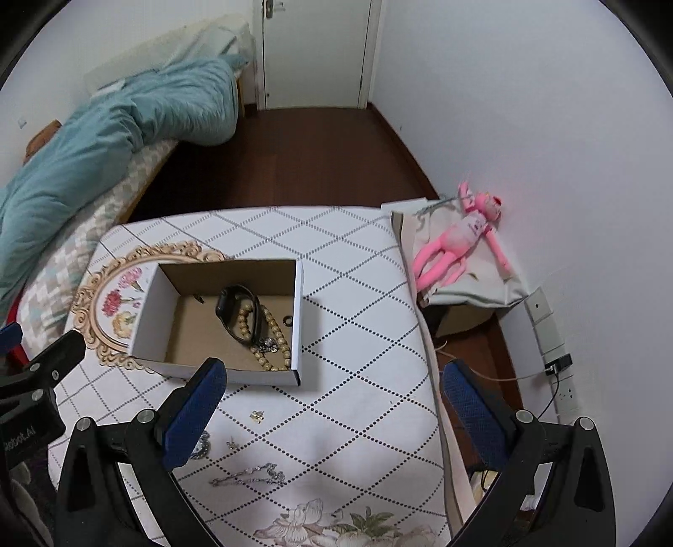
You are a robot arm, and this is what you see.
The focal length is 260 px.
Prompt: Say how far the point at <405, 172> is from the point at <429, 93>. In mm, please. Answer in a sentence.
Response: A string stretched from the point at <405, 172> to the point at <429, 93> would measure 473 millimeters.

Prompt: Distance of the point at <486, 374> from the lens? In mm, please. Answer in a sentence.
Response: Measured from the camera, the point at <486, 374> is 696 millimeters away.

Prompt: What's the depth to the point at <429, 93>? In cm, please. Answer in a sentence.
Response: The estimated depth of the point at <429, 93> from the camera is 91.0 centimeters.

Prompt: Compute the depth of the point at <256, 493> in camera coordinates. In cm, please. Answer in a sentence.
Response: The camera is separated from the point at <256, 493> by 19.2 centimeters.

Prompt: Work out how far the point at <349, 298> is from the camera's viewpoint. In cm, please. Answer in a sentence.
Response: Along the camera's viewing axis, the point at <349, 298> is 32.6 centimeters out.

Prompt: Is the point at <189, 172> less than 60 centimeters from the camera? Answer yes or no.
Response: No

